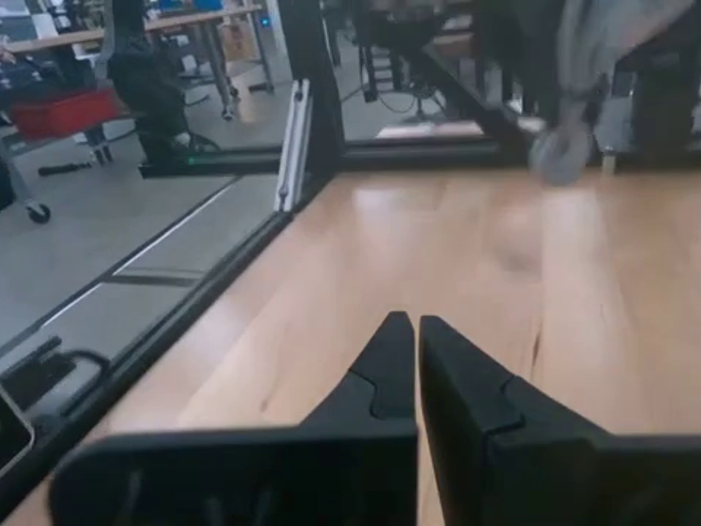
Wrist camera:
Quick one: depth of the surface at (54, 238) (feet)? A rough figure will do.
9
Quick one: depth of the surface at (78, 117) (feet)? A rough figure will do.
11
Quick one: depth of the surface at (62, 86) (feet)? A rough figure will do.
11
Quick one: depth of the surface at (231, 67) (feet)? A rough figure will do.
15
Can you see whether the surface at (281, 237) or the surface at (92, 488) is farther from the camera?
surface at (281, 237)
how far is it the surface at (231, 67) to the surface at (281, 237)
(Unit: feet) A rough figure will do.
15
